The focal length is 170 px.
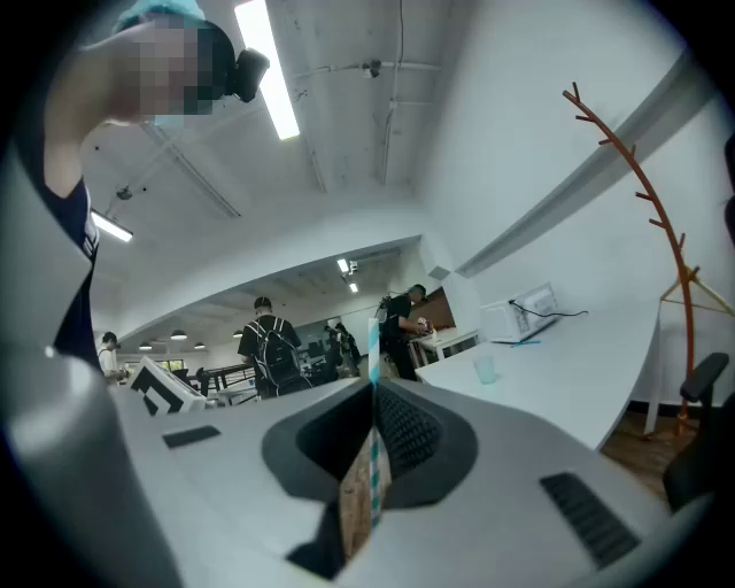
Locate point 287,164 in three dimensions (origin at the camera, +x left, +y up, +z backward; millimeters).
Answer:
(1162, 1814, -1947)

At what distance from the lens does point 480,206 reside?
1.29 metres

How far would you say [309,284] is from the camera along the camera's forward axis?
566.8cm

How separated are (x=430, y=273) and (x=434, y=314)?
4.700ft

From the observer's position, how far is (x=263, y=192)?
2.24m

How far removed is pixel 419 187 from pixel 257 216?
2530 mm

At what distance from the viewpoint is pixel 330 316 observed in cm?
556.3

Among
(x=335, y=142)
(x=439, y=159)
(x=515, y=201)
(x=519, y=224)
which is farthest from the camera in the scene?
(x=335, y=142)

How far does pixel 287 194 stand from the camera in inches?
94.64

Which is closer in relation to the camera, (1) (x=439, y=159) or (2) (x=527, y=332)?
(2) (x=527, y=332)

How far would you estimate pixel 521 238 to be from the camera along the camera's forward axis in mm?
1097

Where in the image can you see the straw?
(372, 341)

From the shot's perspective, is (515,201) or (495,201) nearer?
(515,201)

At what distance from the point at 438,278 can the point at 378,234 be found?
1059 mm

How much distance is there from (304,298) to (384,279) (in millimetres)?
2739

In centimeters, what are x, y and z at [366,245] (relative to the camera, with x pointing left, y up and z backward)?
(5.6, 65.7, -224.1)

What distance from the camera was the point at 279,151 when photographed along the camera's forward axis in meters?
1.71

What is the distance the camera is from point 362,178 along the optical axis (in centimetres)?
245.0
